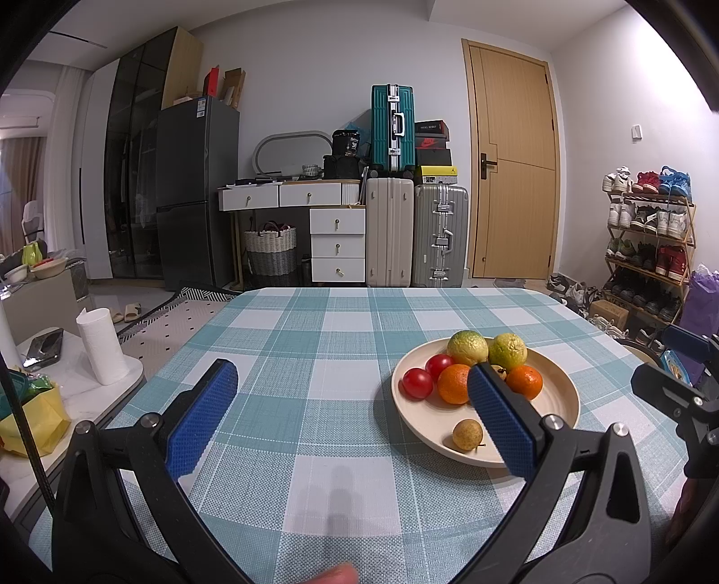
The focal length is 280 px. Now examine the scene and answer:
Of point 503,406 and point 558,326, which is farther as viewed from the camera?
point 558,326

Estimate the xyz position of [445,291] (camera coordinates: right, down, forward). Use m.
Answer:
(0.198, 0.021, 0.569)

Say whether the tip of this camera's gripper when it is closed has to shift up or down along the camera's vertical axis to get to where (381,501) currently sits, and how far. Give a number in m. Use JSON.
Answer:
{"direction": "down", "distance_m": 0.117}

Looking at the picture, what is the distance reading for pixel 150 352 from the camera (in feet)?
3.383

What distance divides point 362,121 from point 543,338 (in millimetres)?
2070

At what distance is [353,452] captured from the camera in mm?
192

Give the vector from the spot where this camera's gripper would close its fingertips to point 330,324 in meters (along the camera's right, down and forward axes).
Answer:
(-0.034, 0.031, 0.293)

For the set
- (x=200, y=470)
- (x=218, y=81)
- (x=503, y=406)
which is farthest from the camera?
(x=218, y=81)

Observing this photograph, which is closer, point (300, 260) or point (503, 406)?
point (503, 406)

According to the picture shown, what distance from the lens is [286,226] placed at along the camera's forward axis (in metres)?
1.813

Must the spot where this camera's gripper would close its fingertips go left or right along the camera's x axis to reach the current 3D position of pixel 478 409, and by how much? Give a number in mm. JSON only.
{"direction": "right", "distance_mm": 51}

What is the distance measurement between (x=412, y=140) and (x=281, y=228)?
3.395 ft

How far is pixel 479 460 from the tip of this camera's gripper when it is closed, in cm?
12.4

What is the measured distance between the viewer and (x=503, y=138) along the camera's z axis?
73.45 inches

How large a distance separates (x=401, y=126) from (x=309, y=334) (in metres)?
1.575

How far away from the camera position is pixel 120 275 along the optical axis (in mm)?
1935

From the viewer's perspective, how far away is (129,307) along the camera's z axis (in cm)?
136.1

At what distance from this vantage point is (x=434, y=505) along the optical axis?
138 mm

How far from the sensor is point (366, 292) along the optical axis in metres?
0.561

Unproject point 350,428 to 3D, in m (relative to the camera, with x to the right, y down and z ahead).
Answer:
(-0.002, 0.129, 0.218)

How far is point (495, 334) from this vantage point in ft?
1.238

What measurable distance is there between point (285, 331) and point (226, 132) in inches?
78.44

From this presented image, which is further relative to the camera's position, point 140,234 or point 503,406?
point 140,234

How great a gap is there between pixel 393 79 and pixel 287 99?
87.5cm

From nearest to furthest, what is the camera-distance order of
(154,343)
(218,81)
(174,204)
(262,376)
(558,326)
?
(262,376)
(558,326)
(154,343)
(174,204)
(218,81)

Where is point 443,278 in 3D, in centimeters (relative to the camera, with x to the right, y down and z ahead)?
(57.8, -2.0, 171.0)

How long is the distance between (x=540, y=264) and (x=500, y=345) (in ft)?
8.161
